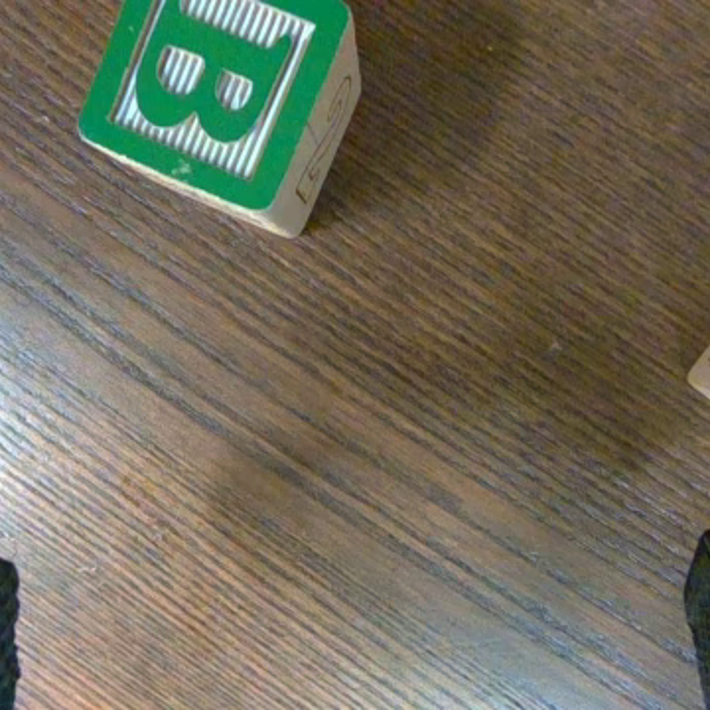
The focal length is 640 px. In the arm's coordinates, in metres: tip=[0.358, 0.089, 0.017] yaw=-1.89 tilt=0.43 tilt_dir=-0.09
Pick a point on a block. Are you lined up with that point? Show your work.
Block: pixel (227, 87)
Spot straight below the gripper: (343, 527)
Error right in the image ≈ -0.014 m
Error up in the image ≈ 0.072 m
Image right, in the arm's axes = (cos(yaw), sin(yaw)) = (cos(-1.89), sin(-1.89)) = (-0.314, -0.949)
Image up, in the arm's axes = (-sin(yaw), cos(yaw)) = (0.949, -0.314)
Move = error right × image right + error up × image up = -0.014 × (-0.314, -0.949) + 0.072 × (0.949, -0.314) = (0.073, -0.009) m
Goal = tip + move = (0.358, 0.089) + (0.073, -0.009) = (0.431, 0.080) m
Length of the move = √(0.073² + (-0.009)²) = 0.074 m
Lined up (within 0.02 m)? 0.074 ≥ 0.02, so no
